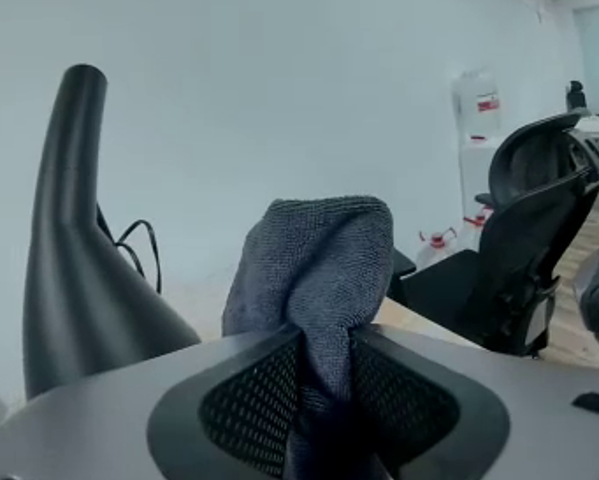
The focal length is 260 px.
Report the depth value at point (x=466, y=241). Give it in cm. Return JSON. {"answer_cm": 120.7}
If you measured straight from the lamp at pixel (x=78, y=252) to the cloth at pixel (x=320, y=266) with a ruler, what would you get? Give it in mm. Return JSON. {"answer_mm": 154}
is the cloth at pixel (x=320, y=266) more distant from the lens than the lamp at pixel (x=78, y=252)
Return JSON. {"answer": false}
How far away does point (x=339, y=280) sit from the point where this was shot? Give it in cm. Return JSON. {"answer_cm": 10.5}
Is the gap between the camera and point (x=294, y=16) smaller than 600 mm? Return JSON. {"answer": false}
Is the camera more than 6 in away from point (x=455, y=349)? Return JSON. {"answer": false}
